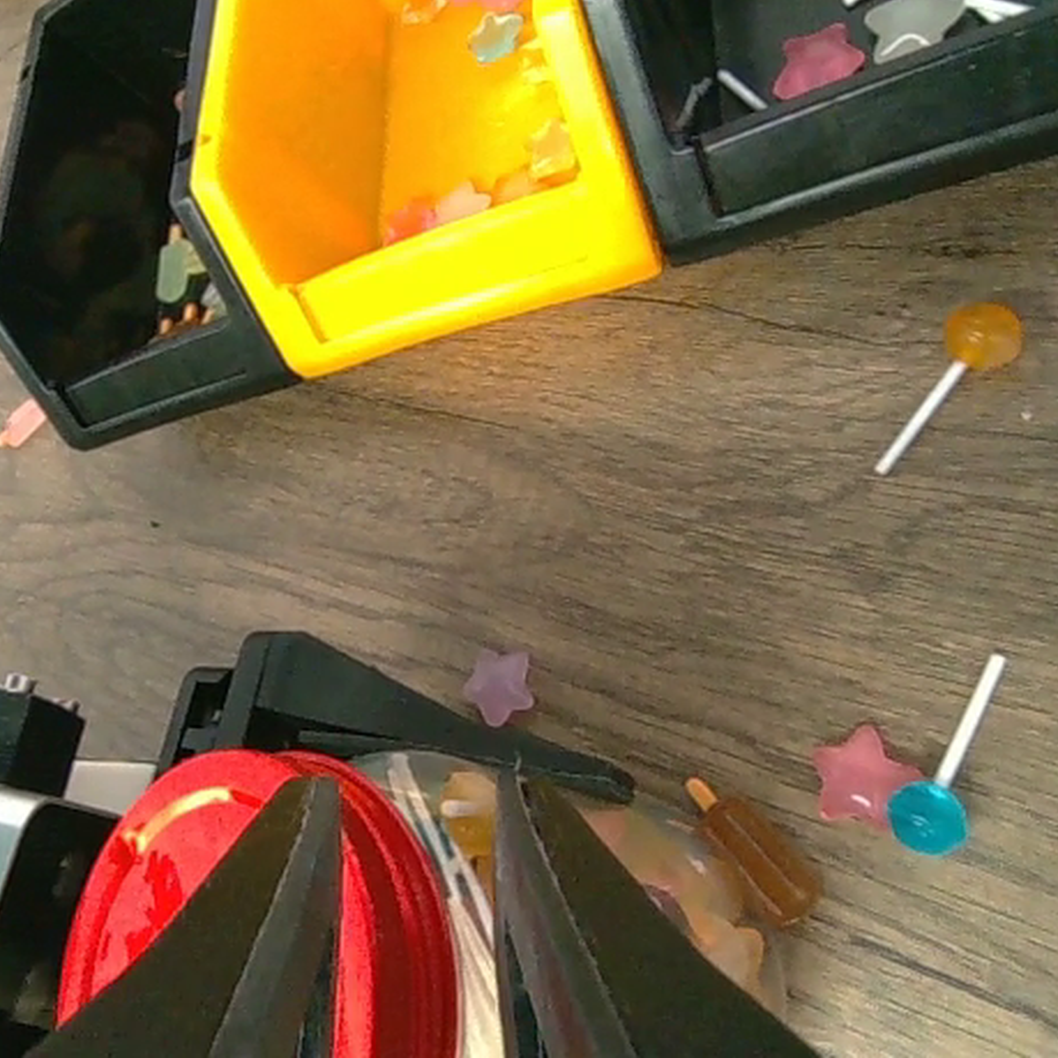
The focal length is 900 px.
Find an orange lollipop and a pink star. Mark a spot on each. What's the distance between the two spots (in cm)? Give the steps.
Orange lollipop: pixel (985, 333), depth: about 19.1 cm
Pink star: pixel (860, 775), depth: about 19.1 cm
Offset across the image: about 9.9 cm
Depth offset = 19.1 - 19.1 = 0.0 cm
Straight-line distance = sqrt(offset across the image^2 + depth offset^2) = sqrt(9.9^2 + 0.0^2) = 9.9 cm
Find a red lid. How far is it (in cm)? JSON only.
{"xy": [395, 953], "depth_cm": 10.4}
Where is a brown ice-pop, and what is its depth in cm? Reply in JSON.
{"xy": [784, 886], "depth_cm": 19.2}
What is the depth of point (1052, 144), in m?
0.181
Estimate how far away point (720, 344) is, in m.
0.239
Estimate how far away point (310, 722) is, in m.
0.193
